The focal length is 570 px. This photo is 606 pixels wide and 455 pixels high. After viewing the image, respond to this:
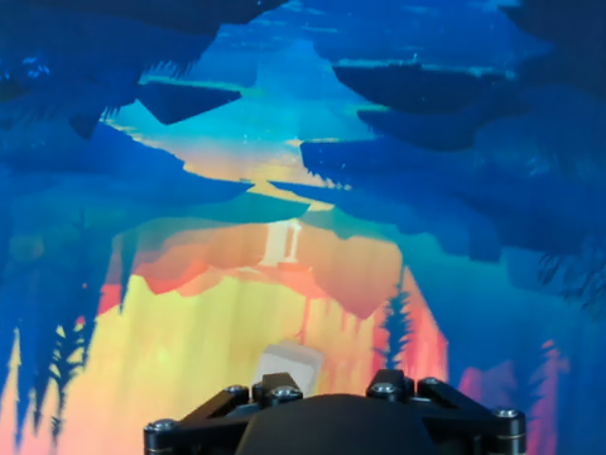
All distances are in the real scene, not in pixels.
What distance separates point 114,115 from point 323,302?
19.0 cm

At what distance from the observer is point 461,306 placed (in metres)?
0.370

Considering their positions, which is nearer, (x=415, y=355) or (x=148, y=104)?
(x=415, y=355)

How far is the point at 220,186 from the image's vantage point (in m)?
0.388

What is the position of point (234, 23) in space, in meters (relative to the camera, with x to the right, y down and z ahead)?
(-0.046, -0.138, 0.393)

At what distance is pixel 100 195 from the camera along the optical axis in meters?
0.395

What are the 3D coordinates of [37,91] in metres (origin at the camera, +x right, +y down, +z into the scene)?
(-0.180, -0.092, 0.402)

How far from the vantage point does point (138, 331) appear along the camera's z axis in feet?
1.273

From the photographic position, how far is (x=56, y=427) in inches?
15.33

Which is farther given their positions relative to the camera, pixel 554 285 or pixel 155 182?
pixel 155 182

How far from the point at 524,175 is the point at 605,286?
90mm

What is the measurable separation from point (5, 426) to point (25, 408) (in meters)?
0.018

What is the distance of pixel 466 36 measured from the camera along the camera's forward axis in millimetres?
379

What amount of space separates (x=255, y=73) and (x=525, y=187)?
196 millimetres

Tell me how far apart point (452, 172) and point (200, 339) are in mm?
202

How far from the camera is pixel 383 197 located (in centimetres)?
37.8

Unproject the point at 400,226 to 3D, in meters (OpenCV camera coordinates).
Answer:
(0.065, 0.000, 0.376)

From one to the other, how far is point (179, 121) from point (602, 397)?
0.333 m

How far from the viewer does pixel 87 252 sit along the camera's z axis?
39.4cm

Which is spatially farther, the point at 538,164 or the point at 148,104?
the point at 148,104

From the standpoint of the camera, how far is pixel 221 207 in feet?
1.271
